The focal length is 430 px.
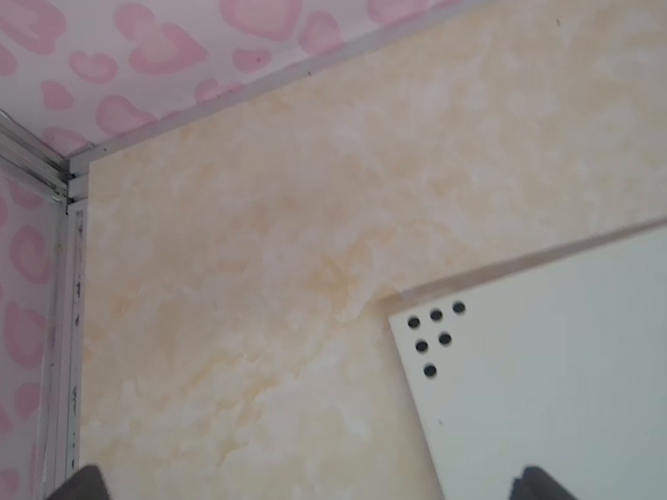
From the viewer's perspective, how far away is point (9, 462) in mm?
359

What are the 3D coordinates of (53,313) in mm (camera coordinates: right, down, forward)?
(-294, 62, 430)

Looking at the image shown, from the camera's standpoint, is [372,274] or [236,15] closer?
[372,274]

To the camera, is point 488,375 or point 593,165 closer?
point 488,375

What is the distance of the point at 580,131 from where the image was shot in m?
0.32

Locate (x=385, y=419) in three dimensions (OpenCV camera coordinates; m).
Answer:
(0.034, 0.106, 0.288)

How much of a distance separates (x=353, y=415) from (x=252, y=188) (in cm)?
19.6

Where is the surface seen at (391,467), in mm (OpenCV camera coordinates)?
(36, 131, 277)

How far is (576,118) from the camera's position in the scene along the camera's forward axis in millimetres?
326

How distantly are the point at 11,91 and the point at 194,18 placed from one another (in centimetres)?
19.1

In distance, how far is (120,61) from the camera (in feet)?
1.26

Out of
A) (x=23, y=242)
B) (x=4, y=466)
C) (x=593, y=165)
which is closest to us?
(x=593, y=165)

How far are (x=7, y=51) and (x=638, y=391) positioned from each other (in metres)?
0.53

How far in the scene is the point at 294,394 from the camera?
1.004 ft

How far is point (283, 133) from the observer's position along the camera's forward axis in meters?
0.39

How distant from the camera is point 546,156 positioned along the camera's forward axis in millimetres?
323

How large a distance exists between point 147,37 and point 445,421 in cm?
37.7

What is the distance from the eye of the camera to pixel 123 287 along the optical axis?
1.216 ft

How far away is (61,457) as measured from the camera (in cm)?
36.4

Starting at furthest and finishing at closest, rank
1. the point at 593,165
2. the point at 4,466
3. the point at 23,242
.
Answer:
the point at 23,242 > the point at 4,466 > the point at 593,165

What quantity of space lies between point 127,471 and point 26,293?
220mm

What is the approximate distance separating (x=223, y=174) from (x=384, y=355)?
20.9cm

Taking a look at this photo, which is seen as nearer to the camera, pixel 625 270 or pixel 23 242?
pixel 625 270
